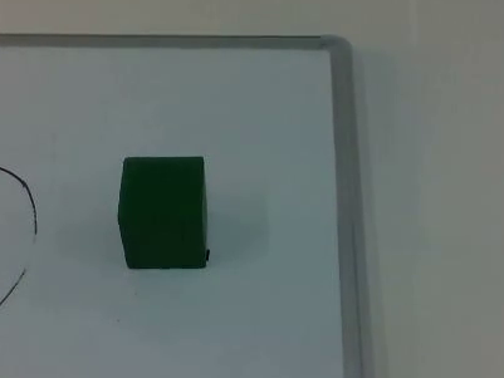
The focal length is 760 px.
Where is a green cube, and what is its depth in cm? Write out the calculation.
Position in the image: (162, 190)
Opposite edges: (162, 157), (162, 268)
Span in the image = 268 − 157 = 111 px
True span ≈ 6.7 cm
Depth = focal length × true span / span in the image = 760 × 6.7 / 111 = 45.9 cm
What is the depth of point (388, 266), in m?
0.468
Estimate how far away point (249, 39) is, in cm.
61.0
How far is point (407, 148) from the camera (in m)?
0.533
